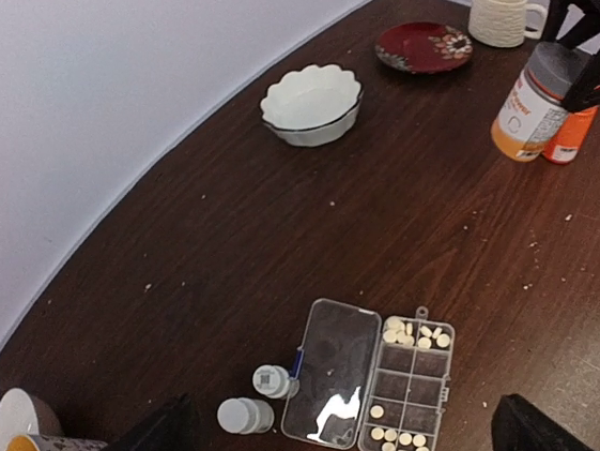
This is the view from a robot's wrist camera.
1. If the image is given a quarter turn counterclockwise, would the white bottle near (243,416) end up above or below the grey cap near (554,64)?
Below.
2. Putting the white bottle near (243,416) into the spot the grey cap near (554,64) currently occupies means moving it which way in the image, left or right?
Right.
